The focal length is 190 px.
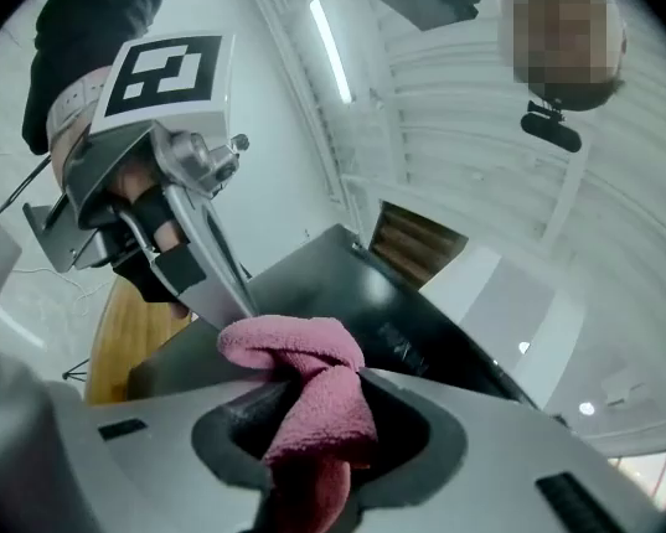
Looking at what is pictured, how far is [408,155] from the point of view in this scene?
2025 millimetres

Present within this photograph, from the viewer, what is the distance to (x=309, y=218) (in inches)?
149.95

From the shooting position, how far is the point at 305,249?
302 millimetres

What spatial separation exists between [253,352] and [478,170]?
84.53 inches

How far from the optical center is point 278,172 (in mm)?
2986

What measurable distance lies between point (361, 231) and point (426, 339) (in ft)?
11.835

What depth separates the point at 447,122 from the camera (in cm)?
137.4

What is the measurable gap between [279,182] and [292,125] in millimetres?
985

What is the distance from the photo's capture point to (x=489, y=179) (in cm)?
136.2

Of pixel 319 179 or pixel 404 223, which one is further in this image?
pixel 319 179

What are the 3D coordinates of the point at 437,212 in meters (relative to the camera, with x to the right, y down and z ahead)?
(1.129, -0.595, 1.870)

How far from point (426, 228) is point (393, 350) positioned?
2410mm

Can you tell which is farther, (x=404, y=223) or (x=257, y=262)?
(x=257, y=262)

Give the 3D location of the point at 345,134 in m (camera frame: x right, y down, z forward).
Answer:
(0.211, -2.130, 2.697)

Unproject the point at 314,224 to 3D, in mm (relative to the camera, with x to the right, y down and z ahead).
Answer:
(-395, -893, 3956)

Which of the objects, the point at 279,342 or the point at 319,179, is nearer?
the point at 279,342

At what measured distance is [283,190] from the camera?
10.520 ft

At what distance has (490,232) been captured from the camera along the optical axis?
1.410 meters

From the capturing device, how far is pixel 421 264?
2453 mm

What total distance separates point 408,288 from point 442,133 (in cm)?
210.7

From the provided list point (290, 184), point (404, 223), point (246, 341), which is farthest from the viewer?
point (290, 184)

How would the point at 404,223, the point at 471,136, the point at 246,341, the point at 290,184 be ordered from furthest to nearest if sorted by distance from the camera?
the point at 290,184 → the point at 404,223 → the point at 471,136 → the point at 246,341

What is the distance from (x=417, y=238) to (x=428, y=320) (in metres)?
2.556
